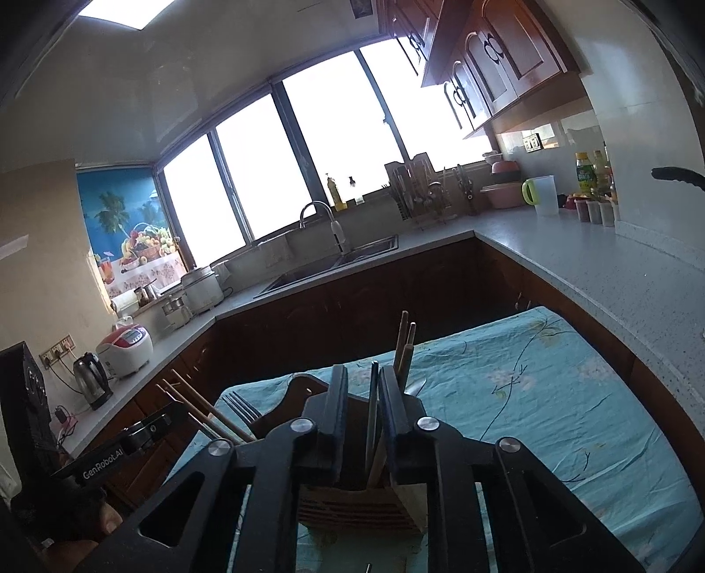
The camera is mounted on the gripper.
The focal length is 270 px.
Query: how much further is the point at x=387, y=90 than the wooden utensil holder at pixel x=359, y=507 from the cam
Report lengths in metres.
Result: It's 1.27 metres farther away.
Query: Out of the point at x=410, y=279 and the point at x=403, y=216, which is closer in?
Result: It looks like the point at x=410, y=279 is nearer.
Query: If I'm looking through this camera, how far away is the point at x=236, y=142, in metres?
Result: Estimated at 1.71 metres.
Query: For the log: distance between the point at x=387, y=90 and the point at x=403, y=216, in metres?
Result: Approximately 0.99 metres.
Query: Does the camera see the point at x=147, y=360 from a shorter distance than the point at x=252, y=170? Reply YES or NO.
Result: YES
